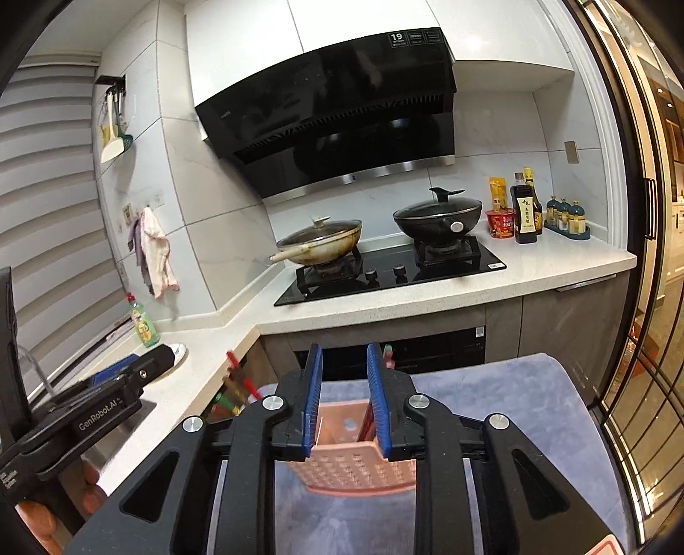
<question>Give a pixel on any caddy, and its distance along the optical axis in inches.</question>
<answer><354, 465>, 10.0 inches</answer>
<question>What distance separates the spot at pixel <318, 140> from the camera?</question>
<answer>36.8 inches.</answer>
